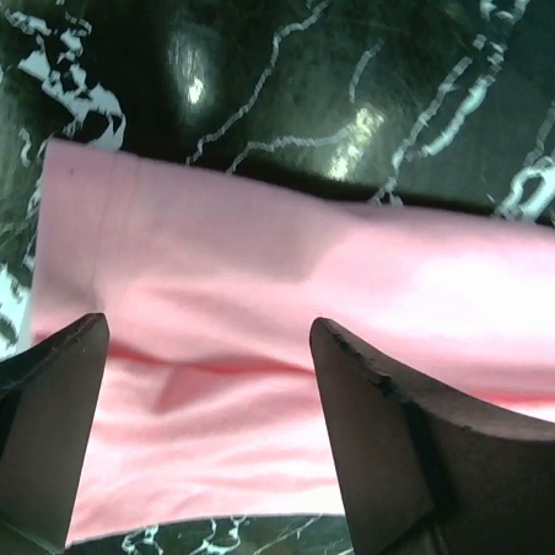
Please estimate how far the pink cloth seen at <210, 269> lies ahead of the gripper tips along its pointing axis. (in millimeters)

about 17 millimeters

